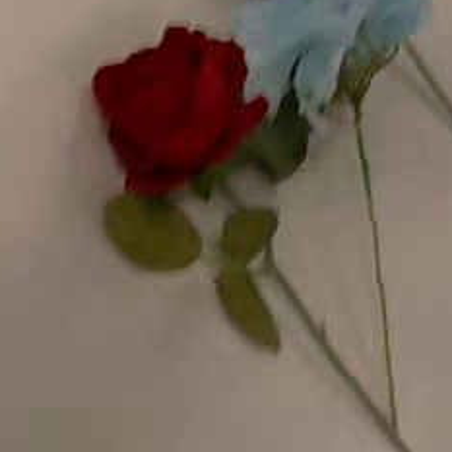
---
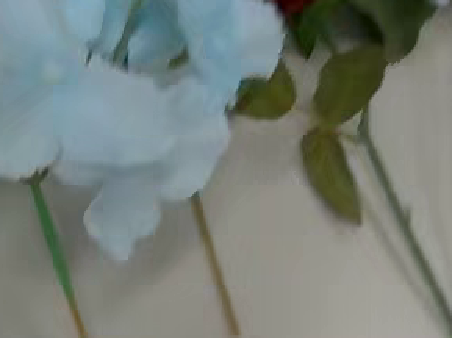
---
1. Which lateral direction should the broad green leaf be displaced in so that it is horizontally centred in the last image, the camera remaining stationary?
Left.
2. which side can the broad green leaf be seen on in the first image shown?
Left.
